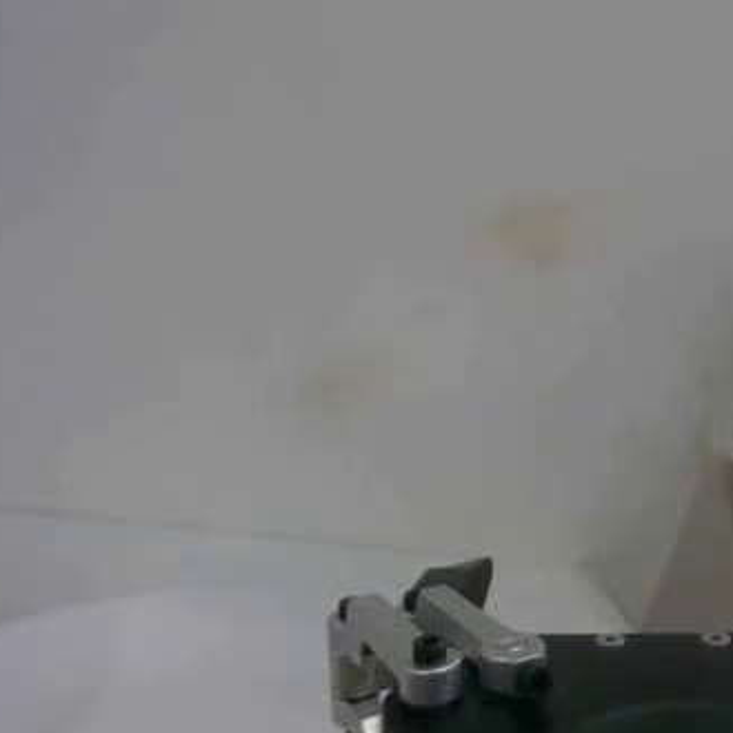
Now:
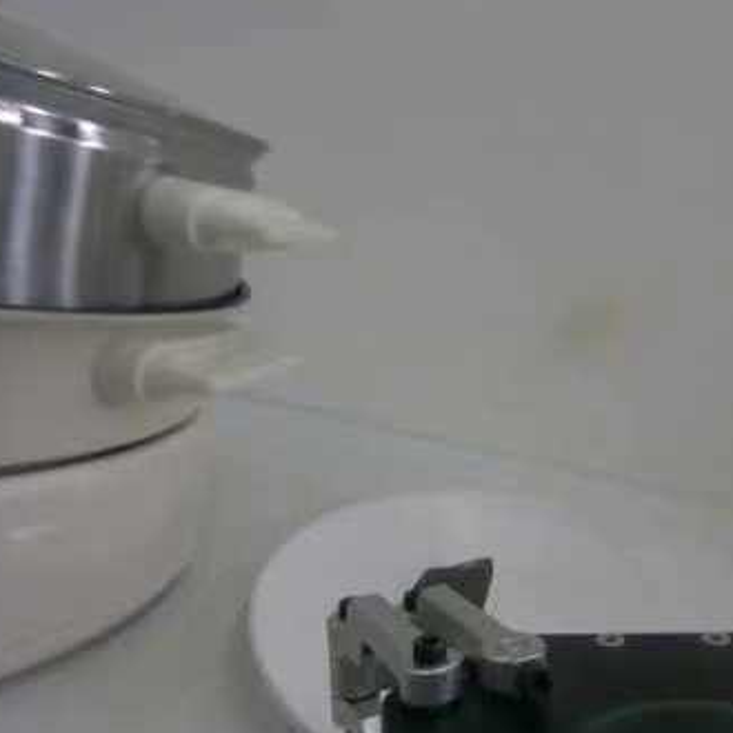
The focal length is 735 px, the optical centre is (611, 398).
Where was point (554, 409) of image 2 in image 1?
[296, 483]
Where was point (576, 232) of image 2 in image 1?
[303, 294]
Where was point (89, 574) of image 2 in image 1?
out of view
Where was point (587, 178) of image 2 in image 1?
[311, 238]
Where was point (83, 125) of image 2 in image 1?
out of view
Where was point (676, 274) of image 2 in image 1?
[418, 332]
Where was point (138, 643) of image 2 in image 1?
out of view
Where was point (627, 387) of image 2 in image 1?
[376, 452]
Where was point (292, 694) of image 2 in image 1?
out of view
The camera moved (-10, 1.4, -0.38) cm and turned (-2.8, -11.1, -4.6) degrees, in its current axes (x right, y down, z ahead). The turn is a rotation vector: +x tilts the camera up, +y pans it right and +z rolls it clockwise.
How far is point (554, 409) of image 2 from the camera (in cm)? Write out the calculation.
In image 1: (296, 483)
Lens distortion: small
Without the rotation = (296, 483) rotated by (2.8, 11.1, 4.6) degrees = (450, 424)
Parallax in x = 450 − 554 = -104 px
Pixels from centre = 450 − 611 = -161 px
Depth = (focal length × move right − pixels from centre × move ahead) ÷ parallax = (735 × (-10) − (-161) × (-0.38)) ÷ (-104) = (-7350 − 61.18) ÷ (-104) = -7411.18 ÷ (-104) = 71.3 cm
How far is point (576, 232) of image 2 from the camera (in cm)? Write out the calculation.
In image 1: (303, 294)
Lens distortion: small
Without the rotation = (303, 294) rotated by (2.8, 11.1, 4.6) degrees = (468, 246)
Parallax in x = 468 − 576 = -108 px
Pixels from centre = 468 − 611 = -143 px
Depth = (focal length × move right − pixels from centre × move ahead) ÷ parallax = (735 × (-10) − (-143) × (-0.38)) ÷ (-108) = (-7350 − 54.34) ÷ (-108) = -7404.34 ÷ (-108) = 68.6 cm
